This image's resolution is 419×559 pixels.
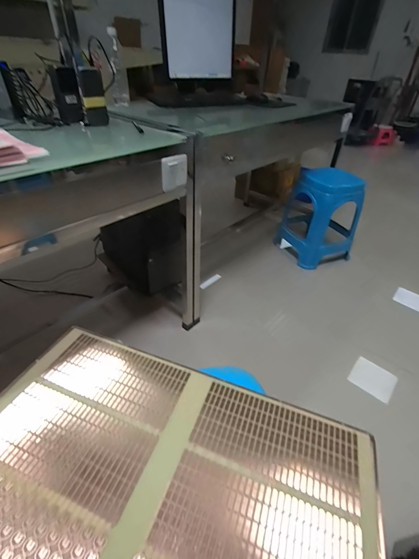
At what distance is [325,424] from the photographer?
44.7 centimetres

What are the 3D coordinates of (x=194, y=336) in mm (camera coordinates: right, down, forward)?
(-64, 239, 1179)

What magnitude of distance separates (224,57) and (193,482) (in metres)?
1.698

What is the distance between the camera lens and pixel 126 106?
113.7cm

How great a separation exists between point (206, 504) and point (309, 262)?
1342 mm

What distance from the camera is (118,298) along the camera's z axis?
120.6 centimetres

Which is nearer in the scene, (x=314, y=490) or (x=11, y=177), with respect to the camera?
(x=314, y=490)

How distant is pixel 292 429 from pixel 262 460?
0.069 meters

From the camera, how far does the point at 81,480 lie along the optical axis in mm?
371

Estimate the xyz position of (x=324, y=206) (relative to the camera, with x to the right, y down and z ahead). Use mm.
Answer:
(595, -380, 1452)

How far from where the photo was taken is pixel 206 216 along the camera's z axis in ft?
7.268

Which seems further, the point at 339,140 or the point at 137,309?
the point at 339,140

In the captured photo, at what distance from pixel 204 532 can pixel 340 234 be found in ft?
5.018

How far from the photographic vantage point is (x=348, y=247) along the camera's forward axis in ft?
5.241

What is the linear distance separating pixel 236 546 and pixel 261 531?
34 millimetres

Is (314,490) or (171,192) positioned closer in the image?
(314,490)

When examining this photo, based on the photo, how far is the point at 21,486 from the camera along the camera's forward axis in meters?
0.363

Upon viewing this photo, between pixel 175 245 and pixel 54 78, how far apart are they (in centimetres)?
60.1

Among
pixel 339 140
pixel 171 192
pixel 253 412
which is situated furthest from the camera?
pixel 339 140

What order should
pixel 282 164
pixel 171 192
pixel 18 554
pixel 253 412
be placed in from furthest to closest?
pixel 282 164, pixel 171 192, pixel 253 412, pixel 18 554

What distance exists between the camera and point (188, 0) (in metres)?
1.066

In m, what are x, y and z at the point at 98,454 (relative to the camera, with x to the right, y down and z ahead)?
(-0.158, 0.248, 0.397)

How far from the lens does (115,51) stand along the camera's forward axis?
101.7cm
